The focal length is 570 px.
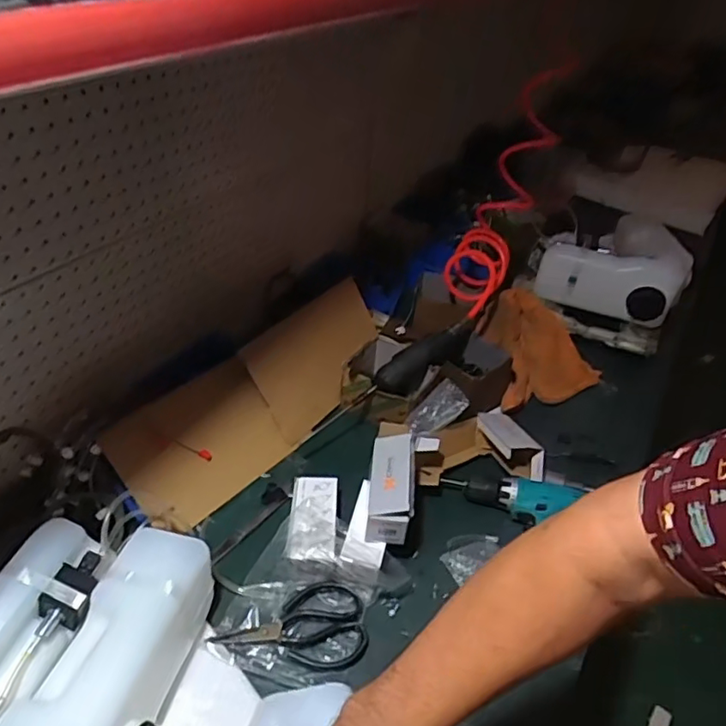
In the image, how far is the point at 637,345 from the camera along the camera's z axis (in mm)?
1141

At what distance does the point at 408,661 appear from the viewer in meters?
0.40

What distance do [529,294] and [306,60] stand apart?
24.27 inches

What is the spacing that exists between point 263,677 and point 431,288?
0.75m

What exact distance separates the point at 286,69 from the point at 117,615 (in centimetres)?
92.6

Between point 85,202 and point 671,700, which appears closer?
point 85,202

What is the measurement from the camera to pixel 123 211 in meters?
0.76

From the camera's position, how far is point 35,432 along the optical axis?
2.517ft

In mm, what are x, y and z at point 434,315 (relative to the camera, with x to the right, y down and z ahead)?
(146, -97, 1159)

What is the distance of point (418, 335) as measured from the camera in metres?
1.19

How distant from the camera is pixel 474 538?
808 mm

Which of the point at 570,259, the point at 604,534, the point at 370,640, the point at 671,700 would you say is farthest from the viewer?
the point at 671,700

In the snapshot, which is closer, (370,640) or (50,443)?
(370,640)

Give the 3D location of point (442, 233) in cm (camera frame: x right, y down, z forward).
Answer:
(21.2, -34.5, 152.5)

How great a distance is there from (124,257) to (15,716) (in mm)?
544

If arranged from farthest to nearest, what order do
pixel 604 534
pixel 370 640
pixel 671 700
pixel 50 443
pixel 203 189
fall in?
1. pixel 671 700
2. pixel 203 189
3. pixel 50 443
4. pixel 370 640
5. pixel 604 534

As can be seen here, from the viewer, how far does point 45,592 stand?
1.925ft

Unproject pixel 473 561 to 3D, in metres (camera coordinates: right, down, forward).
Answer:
(0.150, 0.271, 0.777)

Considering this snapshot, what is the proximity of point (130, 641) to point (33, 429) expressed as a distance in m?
0.34

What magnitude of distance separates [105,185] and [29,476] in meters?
0.41

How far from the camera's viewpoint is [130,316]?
862mm

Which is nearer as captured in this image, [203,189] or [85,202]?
[85,202]

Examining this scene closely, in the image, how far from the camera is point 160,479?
30.74 inches
